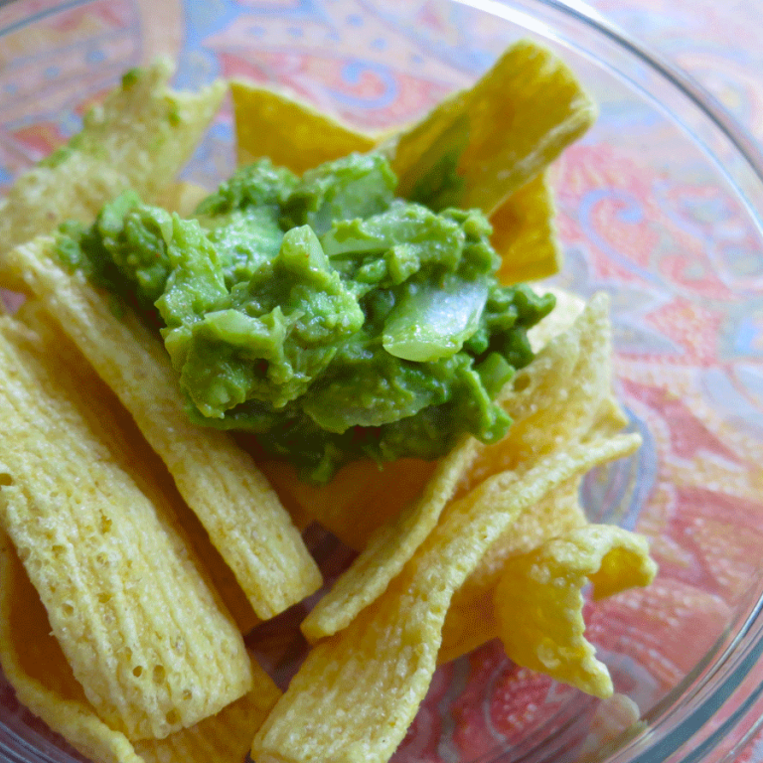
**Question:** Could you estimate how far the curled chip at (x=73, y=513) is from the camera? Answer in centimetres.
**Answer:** 12.5cm

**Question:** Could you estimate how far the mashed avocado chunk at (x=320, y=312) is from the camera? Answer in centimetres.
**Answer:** 12.4cm

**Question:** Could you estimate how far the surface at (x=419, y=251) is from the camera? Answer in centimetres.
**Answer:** 13.4cm

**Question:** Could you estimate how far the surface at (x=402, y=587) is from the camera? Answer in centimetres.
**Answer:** 13.4cm

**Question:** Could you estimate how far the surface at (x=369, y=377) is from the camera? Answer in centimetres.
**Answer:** 12.9cm

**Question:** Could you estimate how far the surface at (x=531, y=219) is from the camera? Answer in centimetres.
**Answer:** 15.6cm

